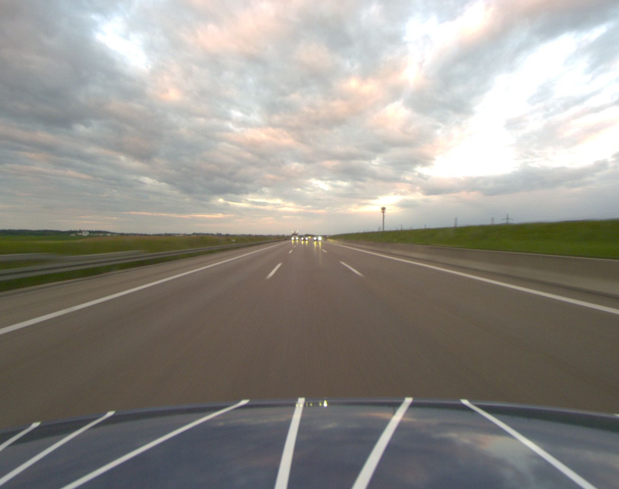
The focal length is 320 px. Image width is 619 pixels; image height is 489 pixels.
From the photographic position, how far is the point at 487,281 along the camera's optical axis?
35.2 ft

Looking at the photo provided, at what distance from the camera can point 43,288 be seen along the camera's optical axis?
1069 cm

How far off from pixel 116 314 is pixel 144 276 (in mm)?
7589

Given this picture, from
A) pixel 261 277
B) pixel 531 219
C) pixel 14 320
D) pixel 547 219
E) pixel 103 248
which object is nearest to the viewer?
pixel 14 320

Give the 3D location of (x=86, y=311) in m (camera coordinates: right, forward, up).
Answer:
(-5.35, 7.47, -1.60)

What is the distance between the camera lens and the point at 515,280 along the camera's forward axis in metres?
10.4

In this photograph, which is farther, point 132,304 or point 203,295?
point 203,295

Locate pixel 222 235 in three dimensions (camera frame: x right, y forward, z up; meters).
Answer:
(-13.59, 48.85, 1.43)

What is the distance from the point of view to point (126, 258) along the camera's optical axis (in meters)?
18.1

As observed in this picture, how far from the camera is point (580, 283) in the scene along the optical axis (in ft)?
27.0

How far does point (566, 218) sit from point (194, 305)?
160 ft

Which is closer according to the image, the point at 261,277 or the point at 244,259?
the point at 261,277

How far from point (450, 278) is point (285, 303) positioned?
259 inches

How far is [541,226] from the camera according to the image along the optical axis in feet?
142

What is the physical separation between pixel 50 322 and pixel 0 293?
461 cm

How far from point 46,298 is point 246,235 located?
2352 inches

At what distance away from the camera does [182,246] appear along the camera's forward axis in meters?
27.1

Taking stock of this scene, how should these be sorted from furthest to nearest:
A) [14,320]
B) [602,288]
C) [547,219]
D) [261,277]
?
[547,219], [261,277], [602,288], [14,320]

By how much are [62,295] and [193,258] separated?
14.7m

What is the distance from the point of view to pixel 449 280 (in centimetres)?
1100

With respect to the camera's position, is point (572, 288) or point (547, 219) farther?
point (547, 219)

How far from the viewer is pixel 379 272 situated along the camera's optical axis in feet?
44.1

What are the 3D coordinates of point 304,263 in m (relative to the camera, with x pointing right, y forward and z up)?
(-0.32, 18.89, -1.14)
